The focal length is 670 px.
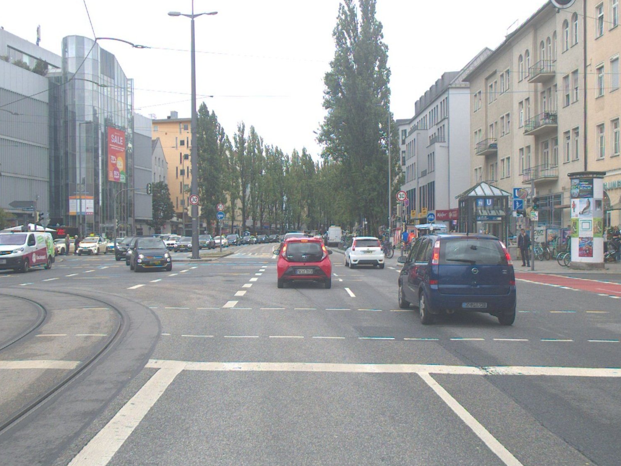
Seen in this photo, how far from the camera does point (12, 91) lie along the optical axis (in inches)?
3034

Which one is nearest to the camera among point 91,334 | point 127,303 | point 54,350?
point 54,350

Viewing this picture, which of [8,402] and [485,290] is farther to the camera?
[485,290]

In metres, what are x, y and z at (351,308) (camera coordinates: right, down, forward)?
(0.88, 1.55, 14.48)

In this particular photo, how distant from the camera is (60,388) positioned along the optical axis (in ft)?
22.4

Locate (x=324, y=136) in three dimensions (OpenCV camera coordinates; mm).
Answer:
(1716, -10917, 79727)

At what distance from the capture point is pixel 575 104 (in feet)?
159

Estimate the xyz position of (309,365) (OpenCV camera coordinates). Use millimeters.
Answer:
(-9, 1504, 7971)

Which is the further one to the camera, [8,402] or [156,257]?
[156,257]

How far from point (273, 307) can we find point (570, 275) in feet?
53.0

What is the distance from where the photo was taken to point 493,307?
37.3 feet

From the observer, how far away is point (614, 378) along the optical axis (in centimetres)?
761

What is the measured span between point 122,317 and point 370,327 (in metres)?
5.01

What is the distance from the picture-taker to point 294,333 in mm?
10807

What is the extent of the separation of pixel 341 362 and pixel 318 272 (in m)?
11.0

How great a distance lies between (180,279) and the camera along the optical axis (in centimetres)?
2449

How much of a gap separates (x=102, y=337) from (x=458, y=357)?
529cm

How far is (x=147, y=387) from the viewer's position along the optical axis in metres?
6.68

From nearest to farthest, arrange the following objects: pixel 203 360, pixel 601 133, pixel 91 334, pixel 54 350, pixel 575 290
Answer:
1. pixel 203 360
2. pixel 54 350
3. pixel 91 334
4. pixel 575 290
5. pixel 601 133

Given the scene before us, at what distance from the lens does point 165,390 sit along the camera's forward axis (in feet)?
21.9

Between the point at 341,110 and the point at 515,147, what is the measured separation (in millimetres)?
23247

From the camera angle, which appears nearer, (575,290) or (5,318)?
(5,318)

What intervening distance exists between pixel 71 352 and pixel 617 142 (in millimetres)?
41351
